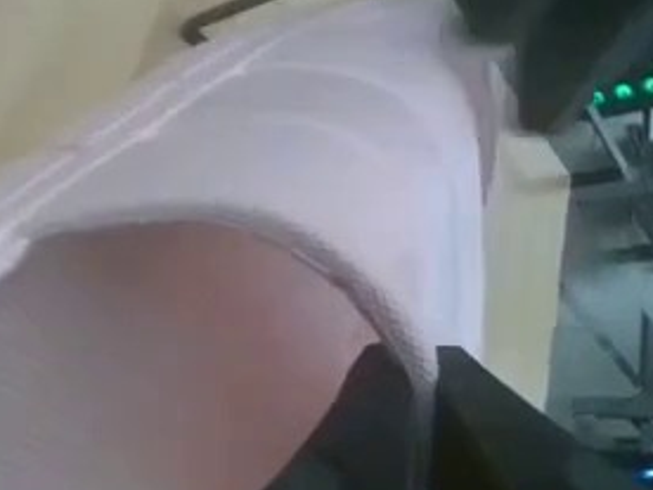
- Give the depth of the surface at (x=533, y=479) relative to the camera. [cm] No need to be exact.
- approx. 7 centimeters
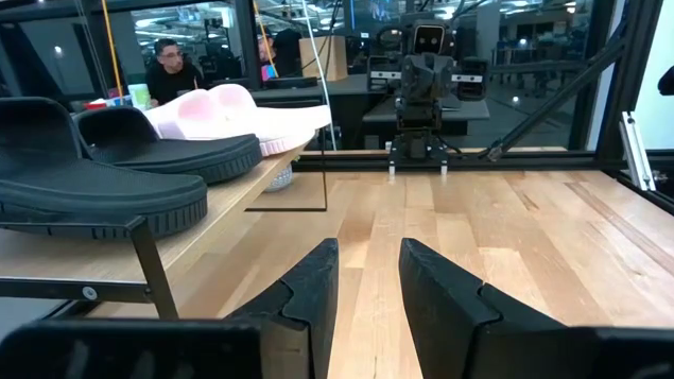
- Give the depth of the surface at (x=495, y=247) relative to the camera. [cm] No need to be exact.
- approx. 43 centimeters
